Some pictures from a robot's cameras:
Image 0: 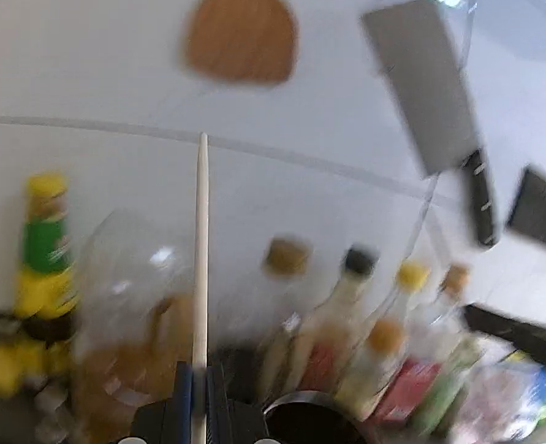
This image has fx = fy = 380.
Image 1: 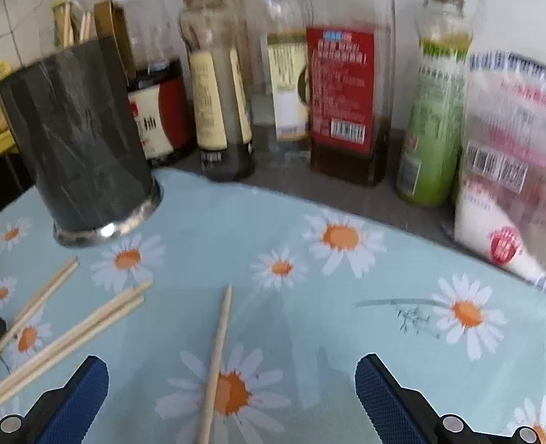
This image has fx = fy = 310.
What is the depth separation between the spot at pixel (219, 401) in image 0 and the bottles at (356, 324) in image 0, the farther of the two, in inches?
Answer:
From the camera, the bottles at (356, 324) in image 0 is more distant than the spot at pixel (219, 401) in image 0 by 10.9 inches.
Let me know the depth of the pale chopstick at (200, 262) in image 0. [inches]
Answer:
The pale chopstick at (200, 262) in image 0 lies at roughly 5.5 inches from the camera.
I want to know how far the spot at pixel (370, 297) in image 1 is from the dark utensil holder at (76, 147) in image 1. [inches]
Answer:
The spot at pixel (370, 297) in image 1 and the dark utensil holder at (76, 147) in image 1 are 8.8 inches apart.
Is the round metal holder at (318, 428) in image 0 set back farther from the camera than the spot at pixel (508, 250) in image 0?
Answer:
no
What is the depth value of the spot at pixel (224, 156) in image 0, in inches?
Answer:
From the lens, the spot at pixel (224, 156) in image 0 is about 14.0 inches away.
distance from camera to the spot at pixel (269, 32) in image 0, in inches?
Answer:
From the lens, the spot at pixel (269, 32) in image 0 is about 12.3 inches away.
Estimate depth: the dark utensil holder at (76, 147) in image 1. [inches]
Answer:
By my estimate, the dark utensil holder at (76, 147) in image 1 is 7.5 inches from the camera.
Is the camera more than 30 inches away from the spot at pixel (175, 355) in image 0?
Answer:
no
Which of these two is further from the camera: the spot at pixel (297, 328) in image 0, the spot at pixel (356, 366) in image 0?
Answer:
Between the spot at pixel (297, 328) in image 0 and the spot at pixel (356, 366) in image 0, the more distant from the lens is the spot at pixel (356, 366) in image 0.
